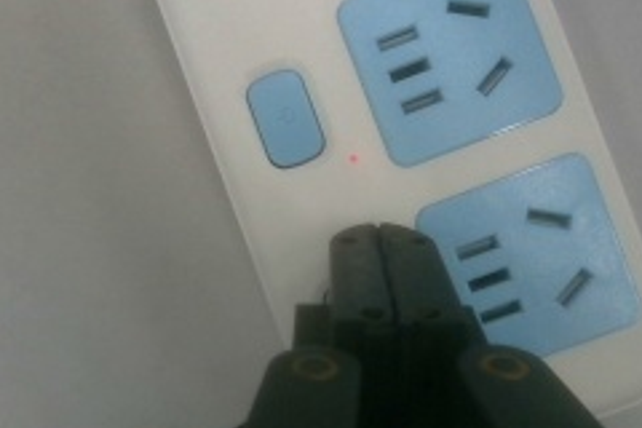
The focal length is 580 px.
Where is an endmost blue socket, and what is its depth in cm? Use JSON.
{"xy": [528, 260], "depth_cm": 10.8}
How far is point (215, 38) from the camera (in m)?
0.11
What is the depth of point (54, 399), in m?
0.14
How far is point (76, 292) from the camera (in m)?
0.14
